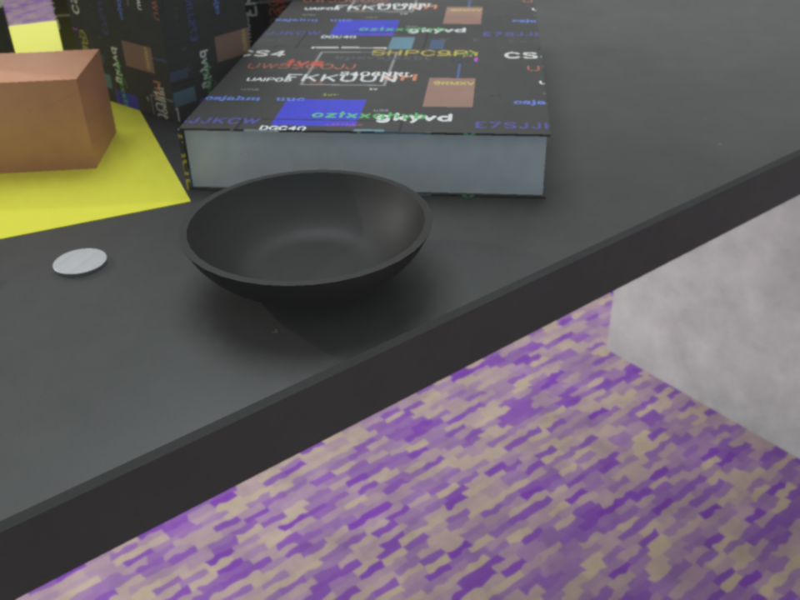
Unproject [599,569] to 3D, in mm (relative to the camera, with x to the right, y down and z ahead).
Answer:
(252, 341, 1074)

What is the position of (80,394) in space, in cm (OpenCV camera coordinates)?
(-10.4, 3.1, 27.7)

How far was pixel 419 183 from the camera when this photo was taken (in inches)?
15.64

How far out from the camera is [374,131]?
384 mm

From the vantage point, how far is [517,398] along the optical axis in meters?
1.365

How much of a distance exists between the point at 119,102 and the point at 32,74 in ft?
0.324

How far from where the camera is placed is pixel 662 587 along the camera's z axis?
1.049 metres

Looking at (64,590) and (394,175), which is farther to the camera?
(64,590)

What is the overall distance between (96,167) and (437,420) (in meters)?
0.952

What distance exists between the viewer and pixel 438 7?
0.577 m

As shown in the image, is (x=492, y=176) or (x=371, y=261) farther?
(x=492, y=176)

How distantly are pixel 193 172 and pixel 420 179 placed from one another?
0.357ft

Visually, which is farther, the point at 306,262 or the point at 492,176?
the point at 492,176

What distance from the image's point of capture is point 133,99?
1.650 ft

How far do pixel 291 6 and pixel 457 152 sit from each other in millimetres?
264

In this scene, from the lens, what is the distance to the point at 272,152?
0.397 metres

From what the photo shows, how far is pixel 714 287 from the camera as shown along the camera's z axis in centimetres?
124.8
